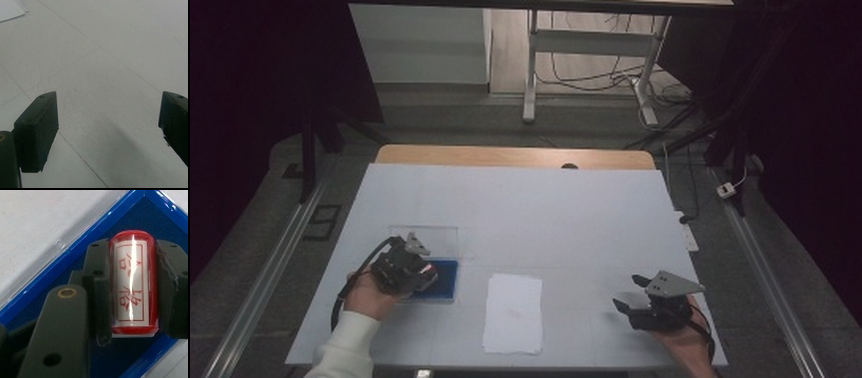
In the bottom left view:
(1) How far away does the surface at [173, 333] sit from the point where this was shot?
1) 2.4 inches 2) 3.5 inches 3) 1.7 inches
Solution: 2
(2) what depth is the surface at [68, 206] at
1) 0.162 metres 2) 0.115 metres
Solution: 1
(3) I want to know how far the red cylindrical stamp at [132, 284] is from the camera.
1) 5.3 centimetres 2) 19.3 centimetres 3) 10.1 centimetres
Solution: 3
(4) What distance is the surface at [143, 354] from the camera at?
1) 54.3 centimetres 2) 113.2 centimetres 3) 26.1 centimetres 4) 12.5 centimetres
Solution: 4
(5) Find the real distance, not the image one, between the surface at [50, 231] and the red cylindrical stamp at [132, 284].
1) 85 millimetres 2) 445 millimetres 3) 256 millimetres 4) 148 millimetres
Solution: 1
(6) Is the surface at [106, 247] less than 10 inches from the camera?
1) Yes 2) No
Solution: 1
